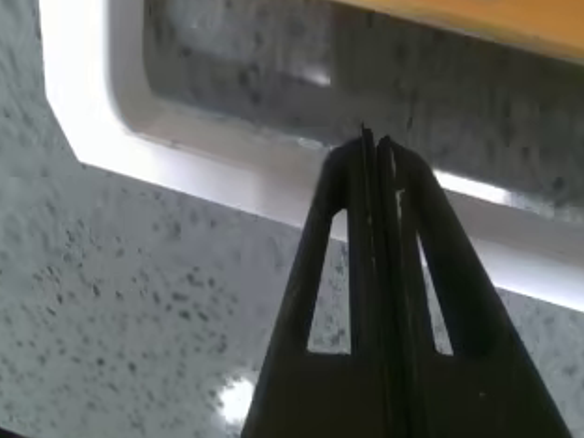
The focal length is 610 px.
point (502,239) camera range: 5.7 in
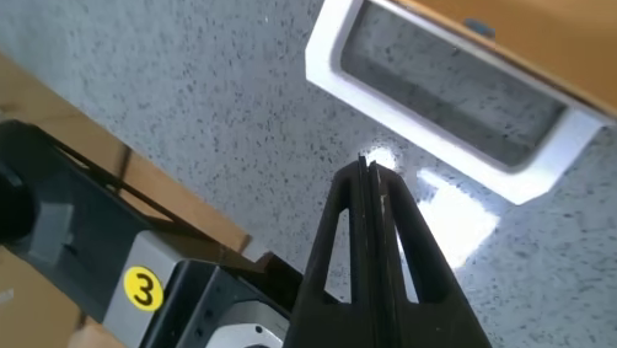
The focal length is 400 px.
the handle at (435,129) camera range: 8.6 in
